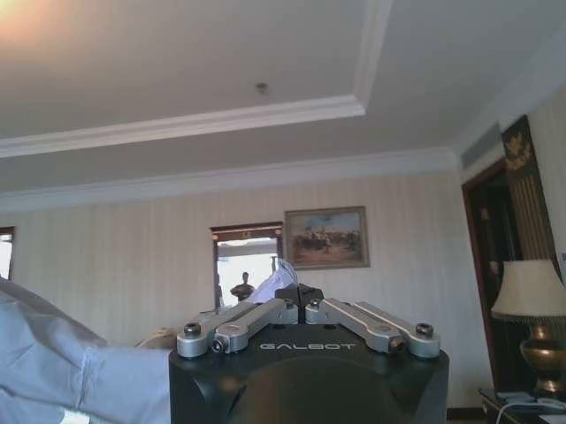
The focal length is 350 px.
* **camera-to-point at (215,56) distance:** 6.8 feet.
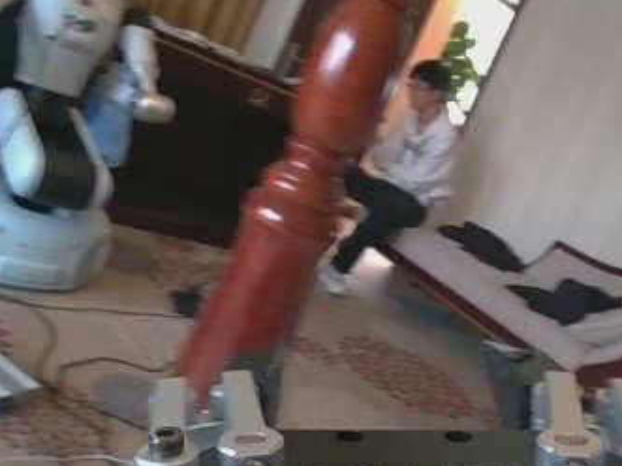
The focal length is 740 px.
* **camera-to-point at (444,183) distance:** 12.4 feet.
